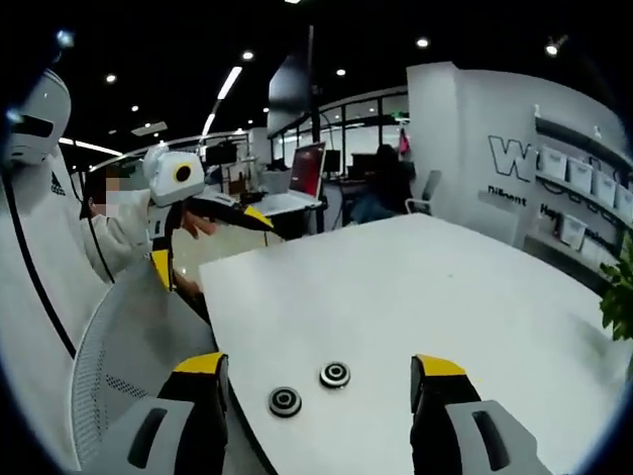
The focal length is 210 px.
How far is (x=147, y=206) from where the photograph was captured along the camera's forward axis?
23.0cm

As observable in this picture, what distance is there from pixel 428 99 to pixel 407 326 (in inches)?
96.76

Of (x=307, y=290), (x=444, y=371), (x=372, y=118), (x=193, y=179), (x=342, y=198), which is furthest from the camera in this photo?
(x=372, y=118)

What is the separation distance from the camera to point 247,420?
0.19 meters

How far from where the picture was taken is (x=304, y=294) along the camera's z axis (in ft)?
1.54

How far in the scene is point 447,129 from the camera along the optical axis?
1678 millimetres

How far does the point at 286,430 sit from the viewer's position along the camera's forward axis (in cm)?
18.3

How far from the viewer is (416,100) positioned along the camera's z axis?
6.258 feet

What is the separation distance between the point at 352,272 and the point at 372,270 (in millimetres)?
56

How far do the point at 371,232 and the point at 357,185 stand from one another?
1404mm

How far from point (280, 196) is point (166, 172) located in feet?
2.57

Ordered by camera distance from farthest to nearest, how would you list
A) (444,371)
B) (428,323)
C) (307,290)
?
(307,290)
(428,323)
(444,371)

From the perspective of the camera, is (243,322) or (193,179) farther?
(243,322)

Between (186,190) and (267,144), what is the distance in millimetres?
4926

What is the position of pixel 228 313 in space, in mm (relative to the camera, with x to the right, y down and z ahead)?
(-184, 156, 398)

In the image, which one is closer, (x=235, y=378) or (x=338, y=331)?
(x=235, y=378)

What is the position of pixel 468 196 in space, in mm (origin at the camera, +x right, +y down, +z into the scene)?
(1417, -409, 1605)

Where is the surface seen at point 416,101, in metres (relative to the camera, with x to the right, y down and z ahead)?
(1.137, -1.599, 1.915)

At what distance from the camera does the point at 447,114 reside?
163.0cm

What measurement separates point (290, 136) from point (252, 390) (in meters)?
4.69

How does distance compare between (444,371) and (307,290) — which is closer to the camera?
(444,371)

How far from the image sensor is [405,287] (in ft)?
1.58

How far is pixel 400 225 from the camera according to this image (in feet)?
3.14
